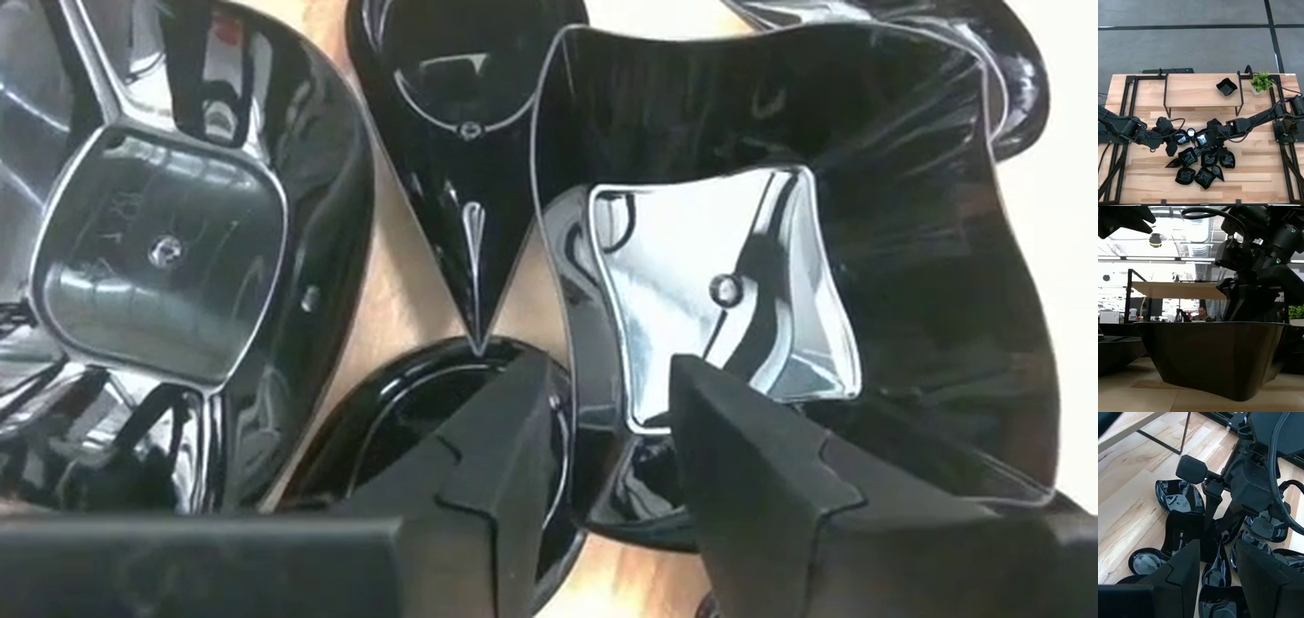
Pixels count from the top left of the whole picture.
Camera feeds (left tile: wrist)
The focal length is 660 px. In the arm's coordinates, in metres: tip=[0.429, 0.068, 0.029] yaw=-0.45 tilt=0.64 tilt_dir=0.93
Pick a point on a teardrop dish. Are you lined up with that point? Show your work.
Teardrop dish: pixel (456, 83)
Where the gripper would land if lowered straight down: (582, 390)
Gap right in the image ≈ -0.028 m
Gap up in the image ≈ 0.064 m
Image right, in the arm's axes = (cos(yaw), sin(yaw)) = (cos(-0.45), sin(-0.45)) = (0.900, -0.435)
Image up, in the arm's axes = (-sin(yaw), cos(yaw)) = (0.435, 0.900)
Move = gap right * image right + gap up * image up = -0.028 * (0.900, -0.435) + 0.064 * (0.435, 0.900) = (0.003, 0.070) m
Target = tip + move = (0.429, 0.068) + (0.003, 0.070) = (0.432, 0.138) m
Distance to move = sqrt(0.003^2 + 0.070^2) = 0.070 m
Lined up (within 0.02 m)? 0.070 >= 0.02, so no
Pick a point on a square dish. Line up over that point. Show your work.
Square dish: pixel (720, 306)
Where the gripper would land if lowered straight down: (582, 390)
Gap right in the image ≈ 0.031 m
Gap up in the image ≈ 0.018 m
Image right, in the arm's axes = (cos(yaw), sin(yaw)) = (cos(-0.45), sin(-0.45)) = (0.900, -0.435)
Image up, in the arm's axes = (-sin(yaw), cos(yaw)) = (0.435, 0.900)
Move = gap right * image right + gap up * image up = 0.031 * (0.900, -0.435) + 0.018 * (0.435, 0.900) = (0.036, 0.003) m
Target = tip + move = (0.429, 0.068) + (0.036, 0.003) = (0.465, 0.071) m
Distance to move = sqrt(0.036^2 + 0.003^2) = 0.036 m
Already lined up (within 0.02 m)? 0.036 >= 0.02, so no
